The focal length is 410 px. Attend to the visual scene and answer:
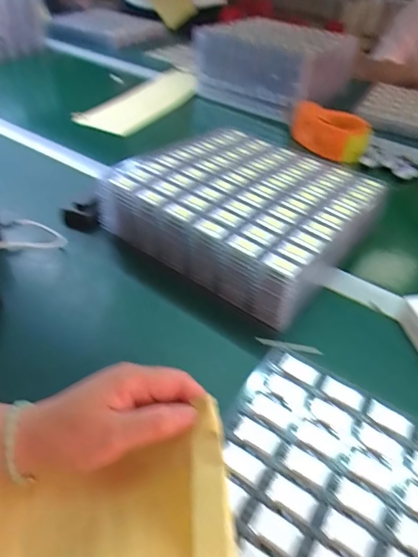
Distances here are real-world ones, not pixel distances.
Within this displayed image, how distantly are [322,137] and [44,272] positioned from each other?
566 mm

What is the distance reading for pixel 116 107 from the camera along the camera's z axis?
881 mm

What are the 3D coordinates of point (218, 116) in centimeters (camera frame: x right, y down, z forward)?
(2.2, -37.1, 94.6)

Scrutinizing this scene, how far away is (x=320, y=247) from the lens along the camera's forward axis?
1.371ft

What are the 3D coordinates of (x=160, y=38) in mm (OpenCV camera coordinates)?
(-164, -804, 1381)

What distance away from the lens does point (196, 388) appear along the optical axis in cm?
29.0

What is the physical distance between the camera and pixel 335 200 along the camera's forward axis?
491 millimetres

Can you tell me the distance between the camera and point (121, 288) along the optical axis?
18.67 inches

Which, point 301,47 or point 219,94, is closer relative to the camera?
point 301,47

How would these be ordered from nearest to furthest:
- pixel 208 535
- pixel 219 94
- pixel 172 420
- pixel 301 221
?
pixel 208 535, pixel 172 420, pixel 301 221, pixel 219 94

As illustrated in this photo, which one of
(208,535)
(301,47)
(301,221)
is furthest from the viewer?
(301,47)

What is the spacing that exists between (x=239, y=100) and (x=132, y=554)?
88.0 cm

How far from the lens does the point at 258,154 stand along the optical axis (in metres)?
0.575

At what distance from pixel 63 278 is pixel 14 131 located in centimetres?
44.5

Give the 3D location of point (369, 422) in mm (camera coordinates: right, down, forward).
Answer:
(136, 122, 348)

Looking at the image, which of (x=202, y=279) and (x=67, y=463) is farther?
(x=202, y=279)

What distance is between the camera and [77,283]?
46.8 centimetres

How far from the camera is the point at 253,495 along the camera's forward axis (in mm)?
298

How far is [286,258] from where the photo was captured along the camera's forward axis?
403 millimetres

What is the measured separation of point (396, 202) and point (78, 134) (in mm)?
620

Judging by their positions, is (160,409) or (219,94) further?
(219,94)

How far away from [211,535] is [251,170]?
417 mm

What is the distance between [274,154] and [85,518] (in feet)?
1.595
